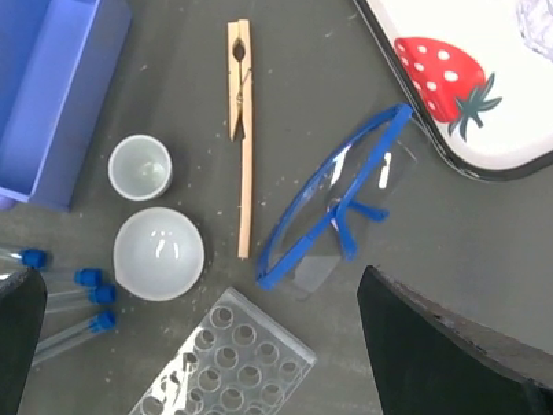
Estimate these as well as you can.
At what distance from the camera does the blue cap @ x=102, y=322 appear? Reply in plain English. The camera is separated from the blue cap @ x=102, y=322 by 39.4cm.
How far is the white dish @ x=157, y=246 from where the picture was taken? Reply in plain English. The camera is separated from the white dish @ x=157, y=246 by 39.0cm.
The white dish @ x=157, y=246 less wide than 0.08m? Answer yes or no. Yes
